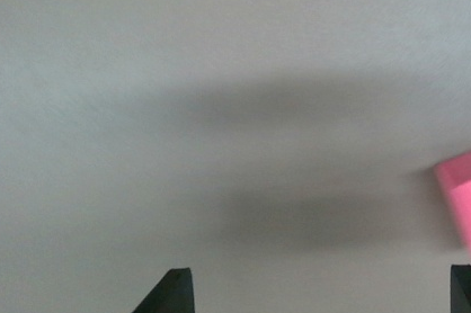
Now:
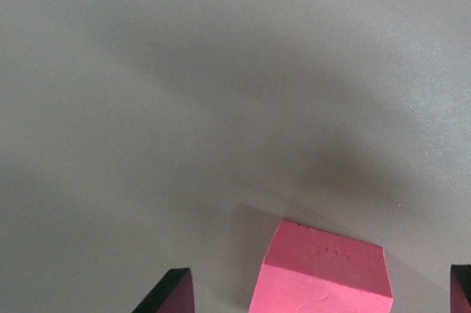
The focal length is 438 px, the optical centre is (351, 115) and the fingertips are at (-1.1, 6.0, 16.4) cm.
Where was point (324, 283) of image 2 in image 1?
out of view
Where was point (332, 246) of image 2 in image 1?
out of view
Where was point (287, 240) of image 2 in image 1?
[455, 168]
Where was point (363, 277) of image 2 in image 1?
out of view
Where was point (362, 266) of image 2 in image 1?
out of view
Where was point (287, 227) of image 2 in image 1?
[448, 163]
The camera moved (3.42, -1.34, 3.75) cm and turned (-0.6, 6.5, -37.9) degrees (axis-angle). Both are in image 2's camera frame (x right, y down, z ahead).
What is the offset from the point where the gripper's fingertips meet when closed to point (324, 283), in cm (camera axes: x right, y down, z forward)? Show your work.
In image 1: out of view, so can't triangulate
Estimated depth ≈ 19.1 cm
Right of the camera = (x − centre x) × depth ÷ focal length = (324 − 351) × 19.1 ÷ 438 = -1.2 cm
Down from the camera = (y − centre y) × depth ÷ focal length = (283 − 115) × 19.1 ÷ 438 = 7.3 cm
Offset = (right, down, depth) − fingertips = (-1.2, 7.3, 19.1) − (-1.1, 6.0, 16.4) = (-0.1, 1.3, 2.7) cm
Between the fingers? no
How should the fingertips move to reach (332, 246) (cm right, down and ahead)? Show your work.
In image 1: out of view, so can't triangulate
Estimated depth ≈ 23.1 cm
Right of the camera = (x − centre x) × depth ÷ focal length = (332 − 351) × 23.1 ÷ 438 = -1.0 cm
Down from the camera = (y − centre y) × depth ÷ focal length = (246 − 115) × 23.1 ÷ 438 = 6.9 cm
Offset = (right, down, depth) − fingertips = (-1.0, 6.9, 23.1) − (-1.1, 6.0, 16.4) = (0.1, 0.9, 6.7) cm
Between the fingers? no
